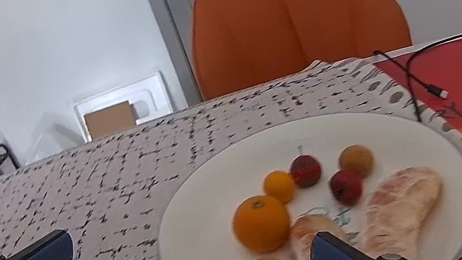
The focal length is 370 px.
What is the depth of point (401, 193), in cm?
20.3
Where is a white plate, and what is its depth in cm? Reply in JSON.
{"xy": [202, 257], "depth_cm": 23.1}
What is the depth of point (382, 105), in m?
0.349
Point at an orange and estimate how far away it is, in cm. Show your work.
Location: (260, 223)
Endpoints: (241, 203), (282, 244)
Size in pixels = √((282 − 241)² + (244 − 203)²) = 58 px
Real size ≈ 3.7 cm
Depth = focal length × real size ÷ size in pixels = 370 × 3.7 ÷ 58 = 23.6 cm
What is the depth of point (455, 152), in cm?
19.2
